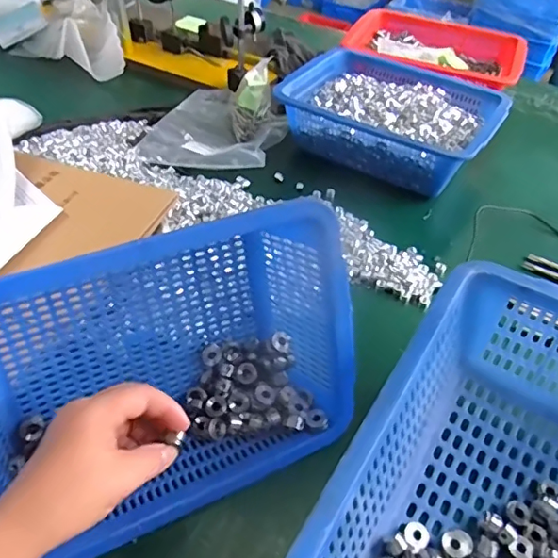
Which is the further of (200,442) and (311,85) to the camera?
(311,85)

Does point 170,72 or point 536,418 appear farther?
point 170,72

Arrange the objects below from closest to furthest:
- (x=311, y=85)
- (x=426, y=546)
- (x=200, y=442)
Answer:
(x=426, y=546), (x=200, y=442), (x=311, y=85)

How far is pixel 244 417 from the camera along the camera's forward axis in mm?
489

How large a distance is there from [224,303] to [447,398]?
22.7 centimetres

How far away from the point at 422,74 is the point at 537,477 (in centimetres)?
65.8

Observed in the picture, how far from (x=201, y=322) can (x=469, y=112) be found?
588mm

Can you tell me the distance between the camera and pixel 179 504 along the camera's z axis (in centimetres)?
43.5

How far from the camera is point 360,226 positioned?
717mm

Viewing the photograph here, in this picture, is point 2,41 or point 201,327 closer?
point 201,327

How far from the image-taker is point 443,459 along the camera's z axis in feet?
1.57

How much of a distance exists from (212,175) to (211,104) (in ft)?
0.64

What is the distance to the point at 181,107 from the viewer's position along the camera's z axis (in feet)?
2.88

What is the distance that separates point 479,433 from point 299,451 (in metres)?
0.17

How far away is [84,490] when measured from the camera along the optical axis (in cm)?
32.6

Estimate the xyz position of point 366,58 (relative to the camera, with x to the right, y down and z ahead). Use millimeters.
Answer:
(147, -371, 906)

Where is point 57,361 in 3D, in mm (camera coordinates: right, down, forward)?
(-185, 69, 448)

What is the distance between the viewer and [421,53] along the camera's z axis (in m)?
0.99

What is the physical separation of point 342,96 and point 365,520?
25.88 inches

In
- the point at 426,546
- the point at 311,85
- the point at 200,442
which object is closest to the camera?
the point at 426,546

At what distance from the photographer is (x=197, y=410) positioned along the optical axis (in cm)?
49.1

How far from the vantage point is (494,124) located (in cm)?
75.8

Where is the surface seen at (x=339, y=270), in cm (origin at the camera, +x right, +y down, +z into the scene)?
(4.9, -0.6, 43.2)
